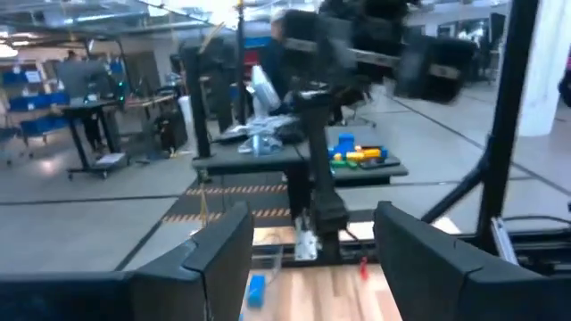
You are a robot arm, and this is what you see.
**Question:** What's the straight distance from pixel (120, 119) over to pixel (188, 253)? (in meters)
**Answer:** About 5.35 m

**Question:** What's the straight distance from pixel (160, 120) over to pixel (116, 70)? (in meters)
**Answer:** About 0.99 m

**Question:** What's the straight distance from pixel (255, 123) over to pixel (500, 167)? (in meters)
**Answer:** About 0.74 m

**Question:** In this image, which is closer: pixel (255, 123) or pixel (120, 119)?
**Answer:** Pixel (255, 123)

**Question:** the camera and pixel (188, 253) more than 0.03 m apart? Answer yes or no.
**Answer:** Yes

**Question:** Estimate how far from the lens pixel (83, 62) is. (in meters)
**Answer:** About 3.66 m

